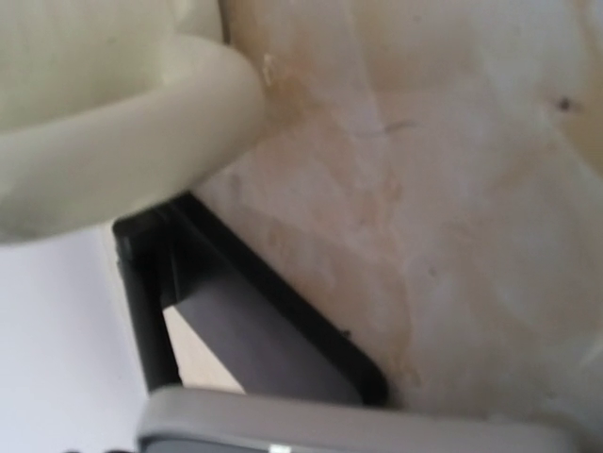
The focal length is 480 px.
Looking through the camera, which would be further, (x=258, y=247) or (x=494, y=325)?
(x=258, y=247)

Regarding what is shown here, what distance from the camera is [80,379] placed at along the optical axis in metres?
0.46

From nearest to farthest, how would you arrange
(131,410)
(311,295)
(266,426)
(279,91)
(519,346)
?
(266,426)
(519,346)
(279,91)
(311,295)
(131,410)

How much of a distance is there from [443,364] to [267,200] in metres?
0.06

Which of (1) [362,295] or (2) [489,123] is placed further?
(1) [362,295]

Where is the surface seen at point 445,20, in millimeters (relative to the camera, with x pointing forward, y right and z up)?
(70, 23, 32)

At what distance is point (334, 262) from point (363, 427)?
0.06 meters

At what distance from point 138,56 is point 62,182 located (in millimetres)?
45

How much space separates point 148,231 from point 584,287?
0.434 feet

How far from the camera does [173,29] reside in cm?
9.9

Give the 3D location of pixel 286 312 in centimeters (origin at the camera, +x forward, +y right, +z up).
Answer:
(12.9, -0.3, -2.3)

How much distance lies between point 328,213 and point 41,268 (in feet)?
1.00

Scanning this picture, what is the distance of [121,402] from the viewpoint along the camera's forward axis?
1.767 ft

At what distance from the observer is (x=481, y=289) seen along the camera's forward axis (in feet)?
0.28

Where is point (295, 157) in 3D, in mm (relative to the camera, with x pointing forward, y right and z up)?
(114, 0, 17)

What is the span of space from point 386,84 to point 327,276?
0.06 metres

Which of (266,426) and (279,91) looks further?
(279,91)

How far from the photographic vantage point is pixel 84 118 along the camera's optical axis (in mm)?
64

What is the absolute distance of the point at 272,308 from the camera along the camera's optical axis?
0.13 meters

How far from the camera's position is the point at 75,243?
34.8 cm

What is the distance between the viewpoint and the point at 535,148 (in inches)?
2.67

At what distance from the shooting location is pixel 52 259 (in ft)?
1.12

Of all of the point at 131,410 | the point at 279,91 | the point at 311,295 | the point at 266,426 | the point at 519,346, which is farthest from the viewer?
the point at 131,410
